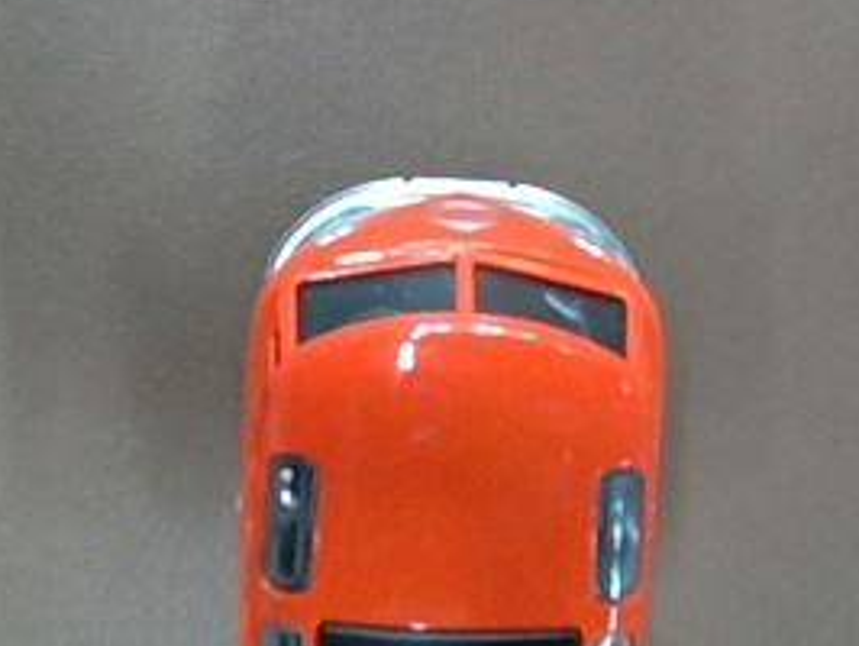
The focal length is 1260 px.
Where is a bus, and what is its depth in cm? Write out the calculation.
Pixel: (450, 450)
Edge pixels: (245, 600), (645, 619)
Size in pixels = √((645 - 245)² + (619 - 600)²) = 400 px
True size ≈ 4.5 cm
Depth = focal length · true size / size in pixels = 1260 · 4.5 / 400 = 14.2 cm
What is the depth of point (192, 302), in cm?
16.9
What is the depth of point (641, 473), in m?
0.14
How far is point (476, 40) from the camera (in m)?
0.17
